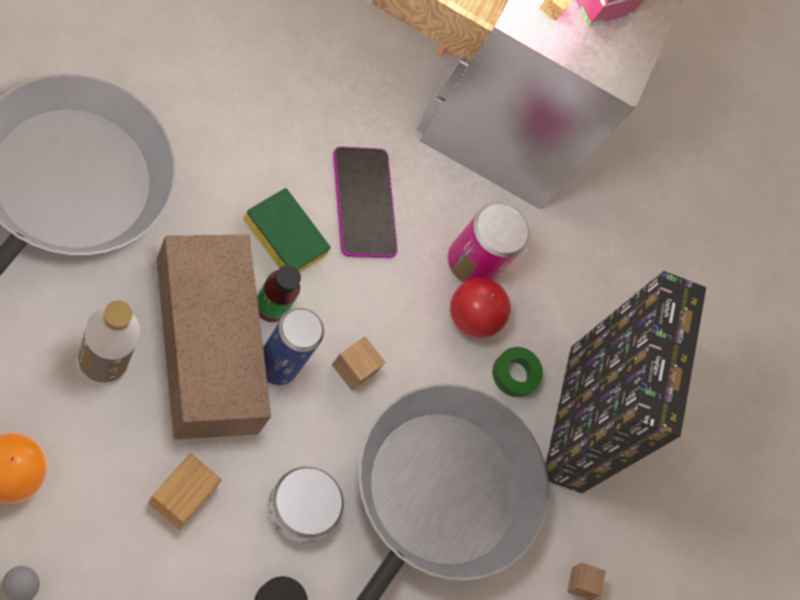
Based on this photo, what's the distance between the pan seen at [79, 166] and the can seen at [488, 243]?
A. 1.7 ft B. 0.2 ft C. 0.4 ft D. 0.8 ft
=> A. 1.7 ft
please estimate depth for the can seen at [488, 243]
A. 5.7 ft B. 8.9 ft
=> A. 5.7 ft
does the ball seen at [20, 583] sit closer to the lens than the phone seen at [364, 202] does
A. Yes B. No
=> A. Yes
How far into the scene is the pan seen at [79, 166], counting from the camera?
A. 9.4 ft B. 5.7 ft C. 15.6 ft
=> B. 5.7 ft
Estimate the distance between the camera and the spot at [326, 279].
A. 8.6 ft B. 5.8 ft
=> B. 5.8 ft
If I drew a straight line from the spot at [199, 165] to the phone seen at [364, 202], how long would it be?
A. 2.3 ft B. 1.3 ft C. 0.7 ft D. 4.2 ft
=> C. 0.7 ft
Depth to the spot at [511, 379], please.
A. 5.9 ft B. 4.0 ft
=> A. 5.9 ft
